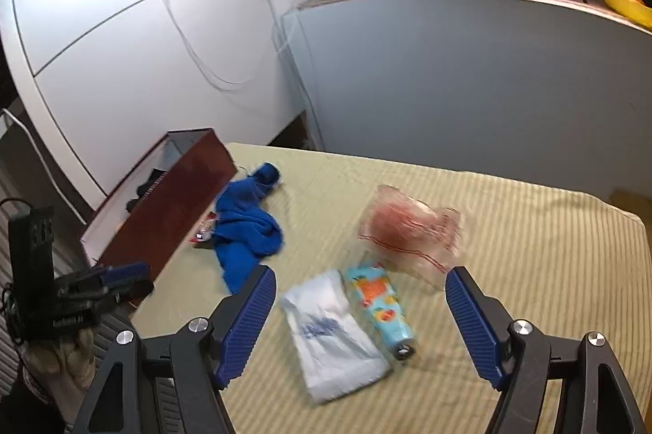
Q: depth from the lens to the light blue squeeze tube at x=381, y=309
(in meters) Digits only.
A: 0.233
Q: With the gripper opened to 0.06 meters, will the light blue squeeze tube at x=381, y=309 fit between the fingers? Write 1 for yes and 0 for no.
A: 1
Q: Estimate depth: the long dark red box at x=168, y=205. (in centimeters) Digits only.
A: 35.4
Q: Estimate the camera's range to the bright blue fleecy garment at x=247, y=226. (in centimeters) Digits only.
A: 33.1
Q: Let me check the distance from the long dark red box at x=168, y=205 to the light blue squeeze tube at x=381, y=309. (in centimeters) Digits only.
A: 34.5
